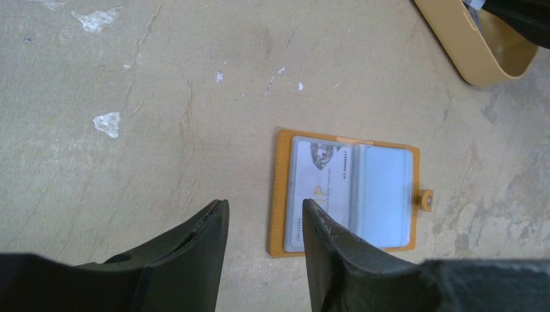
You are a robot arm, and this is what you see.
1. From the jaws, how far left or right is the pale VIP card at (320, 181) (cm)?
The side offset from the fingertips to the pale VIP card at (320, 181) works out to 4.2 cm to the right.
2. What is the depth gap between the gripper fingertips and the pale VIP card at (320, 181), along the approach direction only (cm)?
Depth-wise, along the approach, the pale VIP card at (320, 181) lies in front of the fingers by 6.3 cm.
